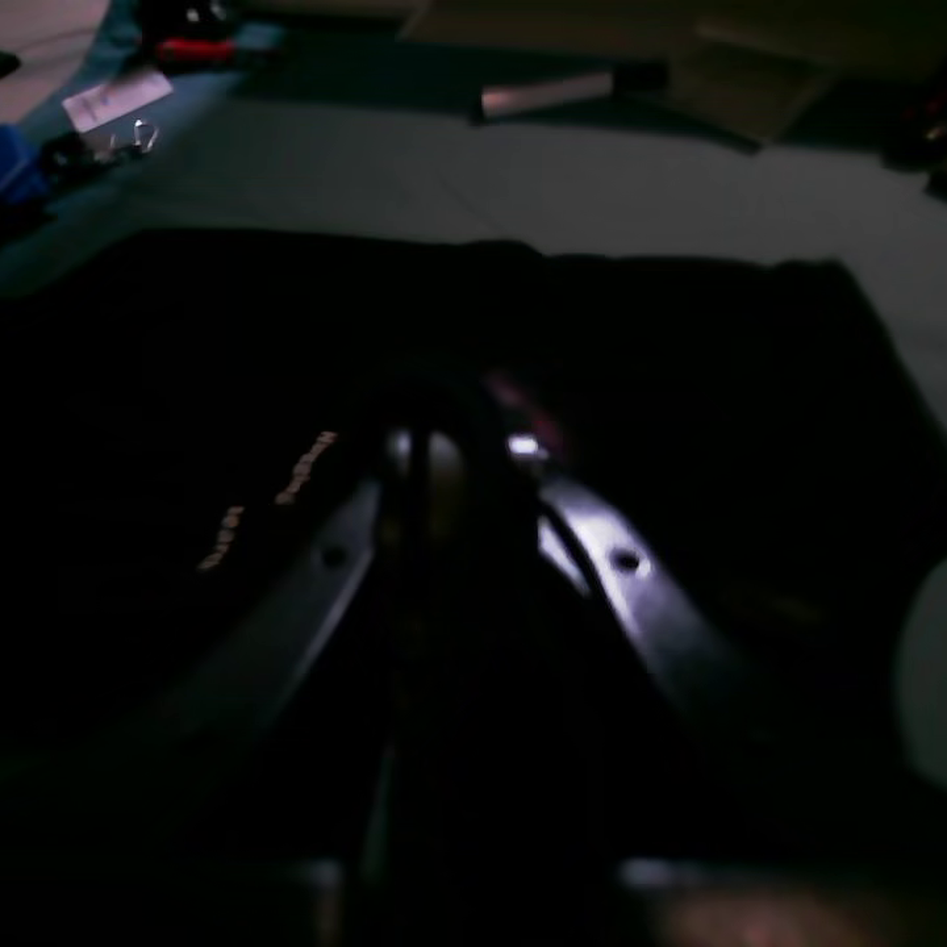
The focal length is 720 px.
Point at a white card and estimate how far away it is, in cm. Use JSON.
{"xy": [95, 107], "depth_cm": 61.3}
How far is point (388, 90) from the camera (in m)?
0.567
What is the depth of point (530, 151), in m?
0.503
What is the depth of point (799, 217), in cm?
43.3
